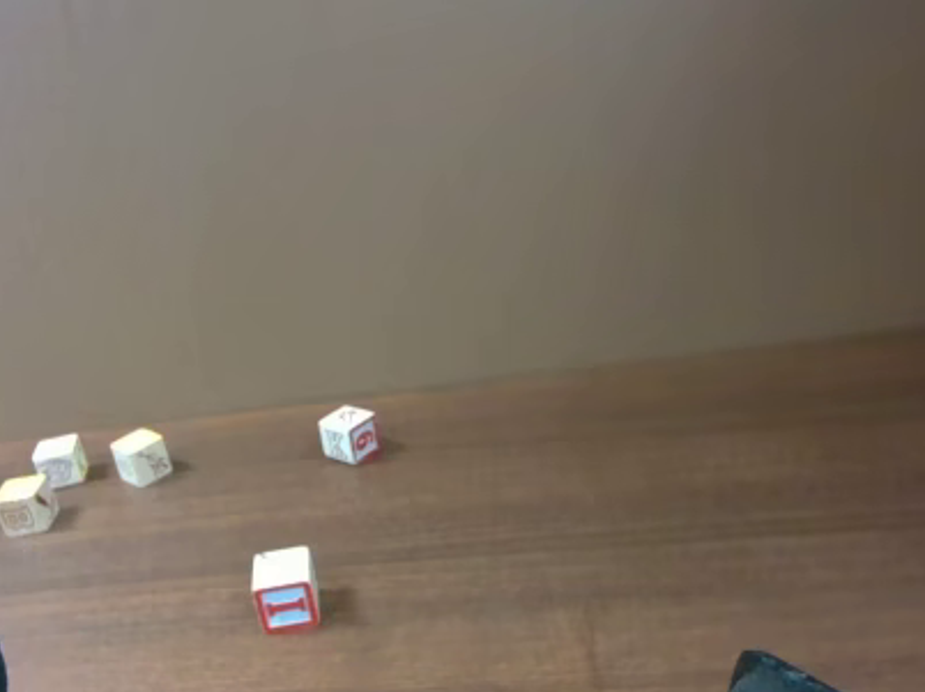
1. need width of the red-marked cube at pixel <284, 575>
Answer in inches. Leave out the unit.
1.3
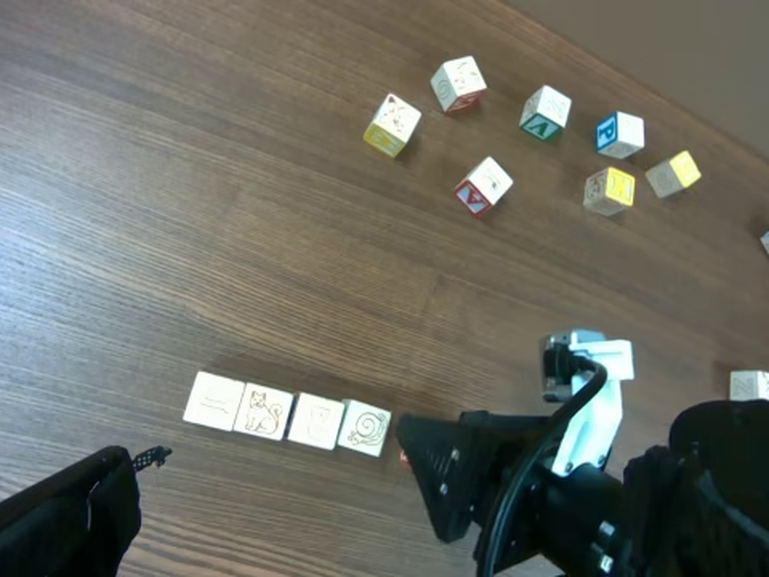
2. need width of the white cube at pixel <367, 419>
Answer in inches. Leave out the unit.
1.1
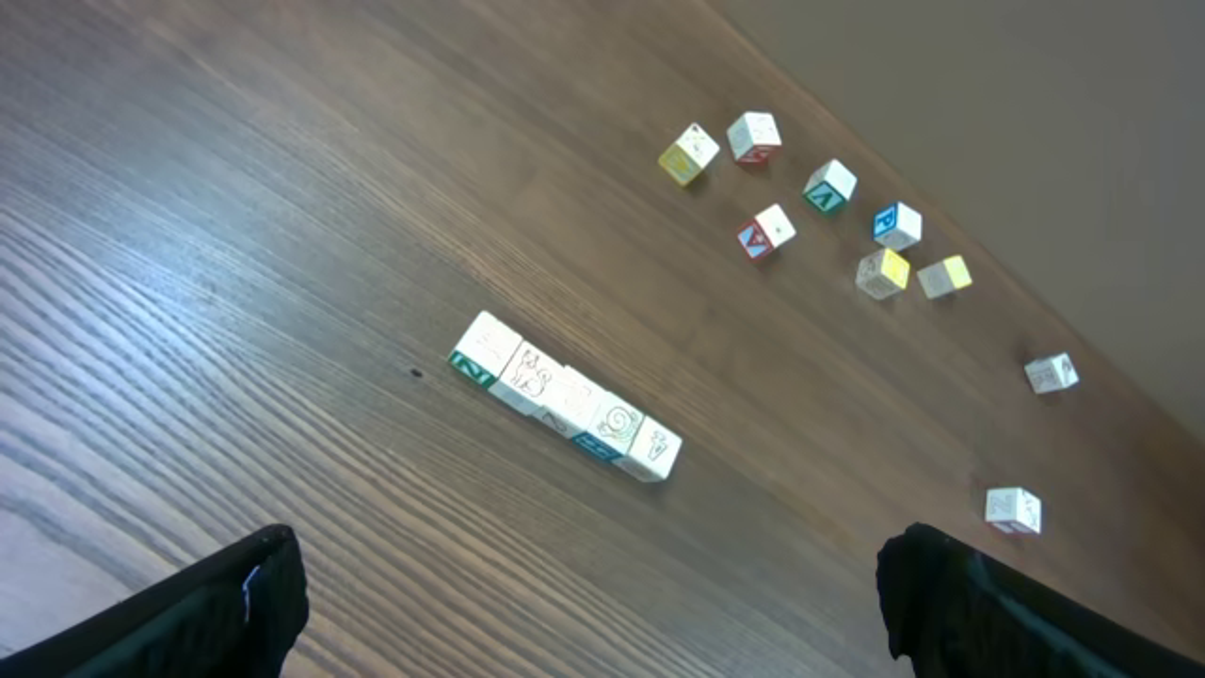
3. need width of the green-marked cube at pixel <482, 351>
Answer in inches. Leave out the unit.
1.1
